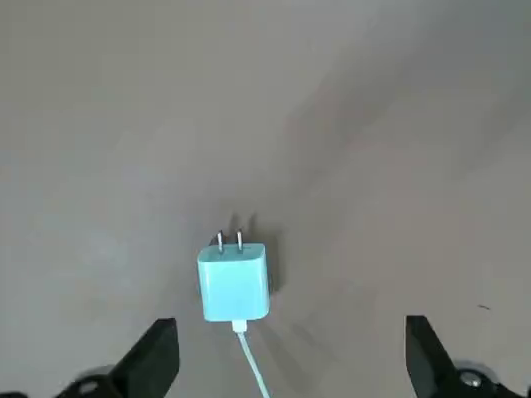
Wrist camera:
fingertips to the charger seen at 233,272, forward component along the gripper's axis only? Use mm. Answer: 87
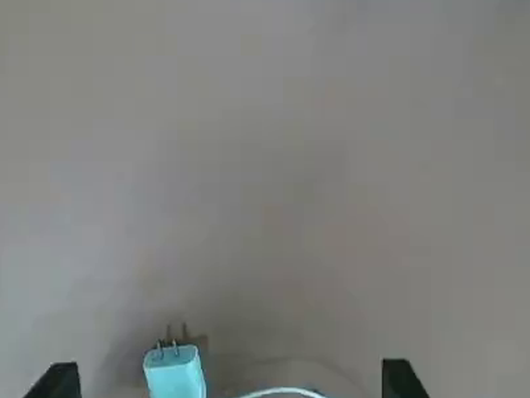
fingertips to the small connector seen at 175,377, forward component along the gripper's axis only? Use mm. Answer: 226
